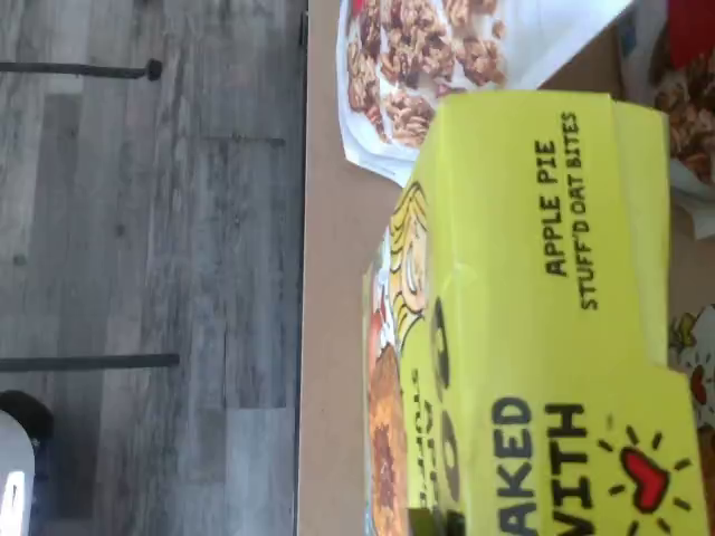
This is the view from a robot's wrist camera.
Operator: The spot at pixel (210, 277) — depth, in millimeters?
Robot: 1016 mm
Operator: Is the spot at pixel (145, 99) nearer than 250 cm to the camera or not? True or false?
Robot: true
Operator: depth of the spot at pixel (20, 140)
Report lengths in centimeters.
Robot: 104.4 cm
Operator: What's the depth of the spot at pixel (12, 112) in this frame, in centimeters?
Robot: 105.4 cm
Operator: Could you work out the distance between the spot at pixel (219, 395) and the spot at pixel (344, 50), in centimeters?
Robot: 77.0 cm
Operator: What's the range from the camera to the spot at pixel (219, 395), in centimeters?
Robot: 97.2 cm
